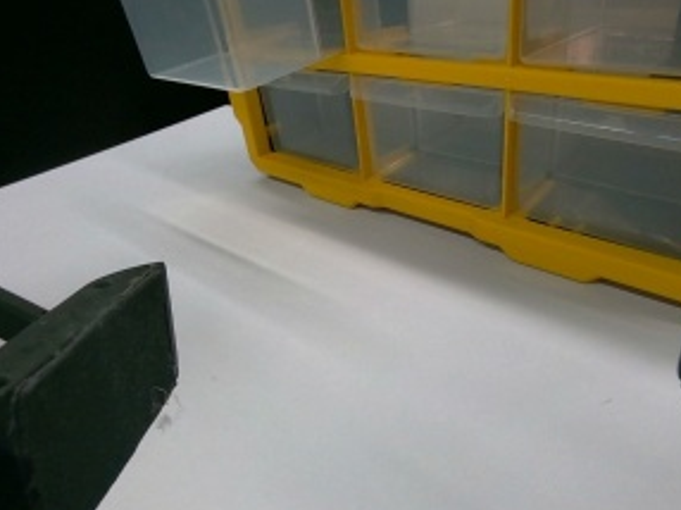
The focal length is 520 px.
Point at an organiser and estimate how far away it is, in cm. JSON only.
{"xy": [234, 20], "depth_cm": 29.9}
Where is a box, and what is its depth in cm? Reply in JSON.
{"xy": [627, 172], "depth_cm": 27.6}
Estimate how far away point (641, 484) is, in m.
0.197
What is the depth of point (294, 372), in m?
0.268
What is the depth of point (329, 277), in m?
0.339
